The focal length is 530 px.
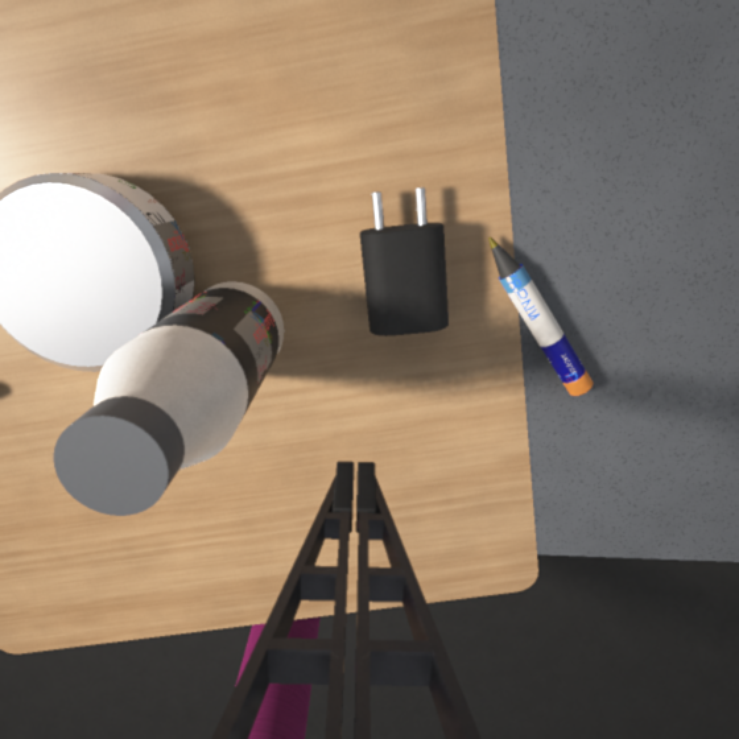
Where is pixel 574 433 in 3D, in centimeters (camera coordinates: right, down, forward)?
(11.0, 3.4, 28.5)

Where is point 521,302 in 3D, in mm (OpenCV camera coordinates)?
(71, -31, 250)

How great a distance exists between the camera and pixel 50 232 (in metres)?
0.218

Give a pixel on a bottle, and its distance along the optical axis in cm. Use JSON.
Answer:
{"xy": [170, 399], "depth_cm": 15.5}

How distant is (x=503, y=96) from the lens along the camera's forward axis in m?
0.231

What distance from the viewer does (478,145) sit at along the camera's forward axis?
0.779ft

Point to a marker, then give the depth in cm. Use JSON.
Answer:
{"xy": [541, 321], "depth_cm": 25.1}

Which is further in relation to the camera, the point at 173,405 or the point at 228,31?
the point at 228,31

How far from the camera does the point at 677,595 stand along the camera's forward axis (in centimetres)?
133.5

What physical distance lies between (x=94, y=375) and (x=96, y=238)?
8.7 centimetres

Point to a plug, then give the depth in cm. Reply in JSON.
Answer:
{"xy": [405, 273], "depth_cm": 23.2}

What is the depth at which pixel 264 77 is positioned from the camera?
0.751ft

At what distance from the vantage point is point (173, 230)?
23.9cm

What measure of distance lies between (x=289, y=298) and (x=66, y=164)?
0.380 feet

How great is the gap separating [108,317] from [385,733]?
166.6 centimetres

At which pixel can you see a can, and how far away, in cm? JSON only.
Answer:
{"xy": [87, 265], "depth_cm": 22.2}

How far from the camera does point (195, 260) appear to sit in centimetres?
25.6

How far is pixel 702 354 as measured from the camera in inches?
10.61

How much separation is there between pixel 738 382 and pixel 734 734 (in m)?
1.797

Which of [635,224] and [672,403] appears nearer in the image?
[635,224]

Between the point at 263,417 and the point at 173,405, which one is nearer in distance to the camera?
the point at 173,405
